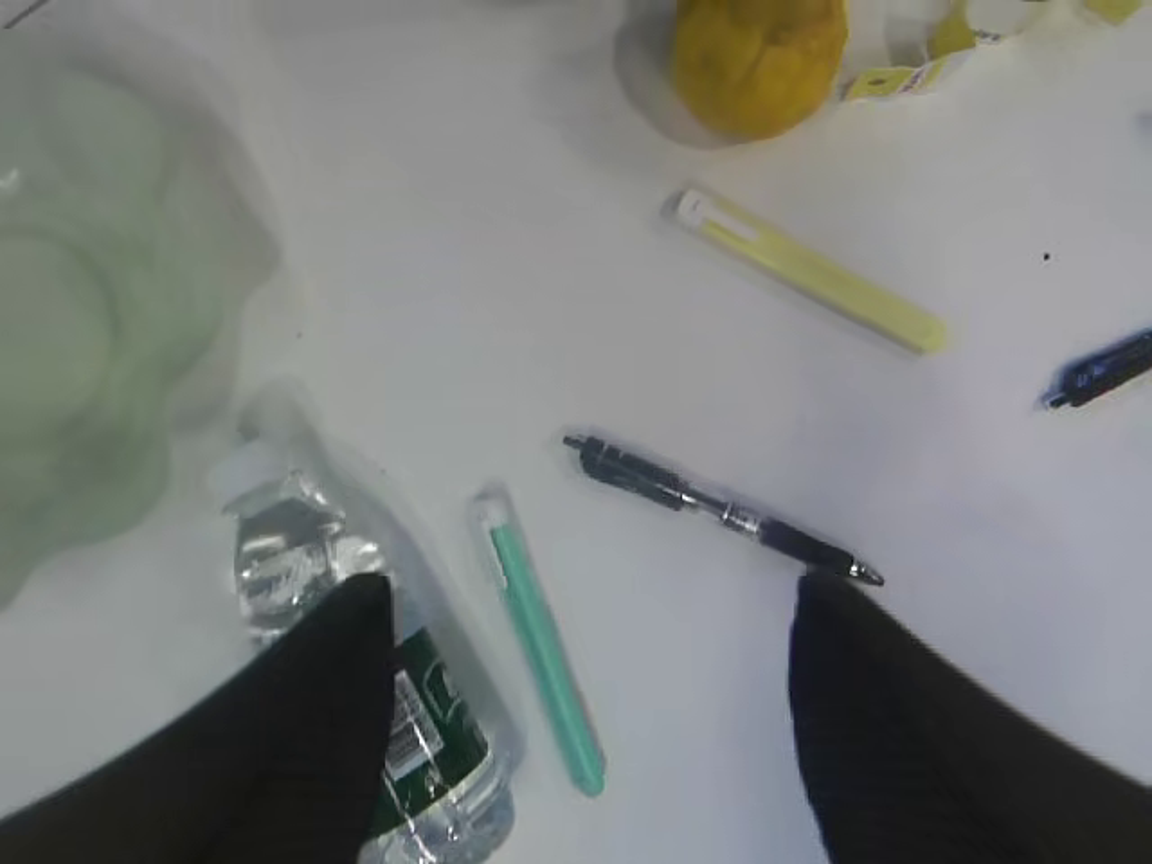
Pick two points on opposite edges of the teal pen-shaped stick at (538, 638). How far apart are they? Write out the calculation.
Real span ≈ 13.3 cm
Edge pixels: (484, 490), (596, 794)
Span in the image = √((596 − 484)² + (794 − 490)²) = 324 px
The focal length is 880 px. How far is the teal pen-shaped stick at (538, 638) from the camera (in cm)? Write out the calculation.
Distance from the camera = focal length × real span / span in the image = 880 × 13.3 / 324 = 36.1 cm
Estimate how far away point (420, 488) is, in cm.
38.0
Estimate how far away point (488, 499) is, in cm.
37.8
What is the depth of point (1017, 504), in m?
0.382
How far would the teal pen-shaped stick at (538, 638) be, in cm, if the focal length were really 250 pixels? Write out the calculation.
Distance from the camera = focal length × real span / span in the image = 250 × 13.3 / 324 = 10.3 cm
